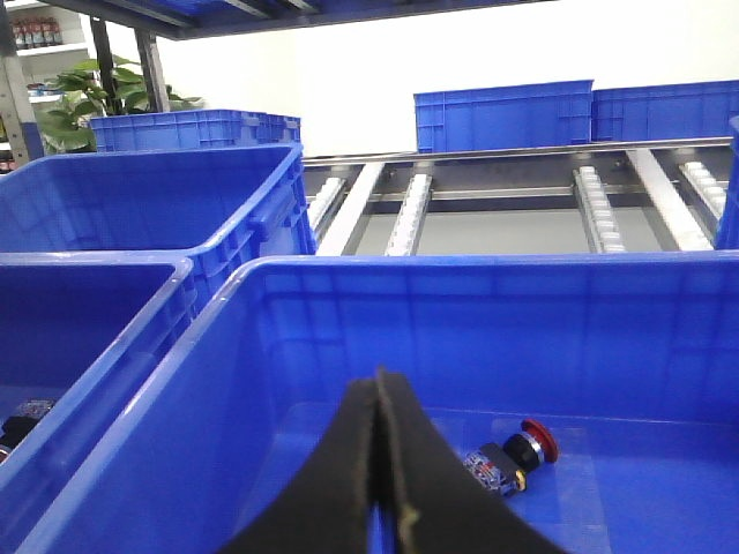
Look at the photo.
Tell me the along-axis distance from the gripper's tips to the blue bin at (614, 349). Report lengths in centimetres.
31 centimetres
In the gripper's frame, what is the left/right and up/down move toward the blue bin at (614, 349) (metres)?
Right 0.20 metres, down 0.16 metres
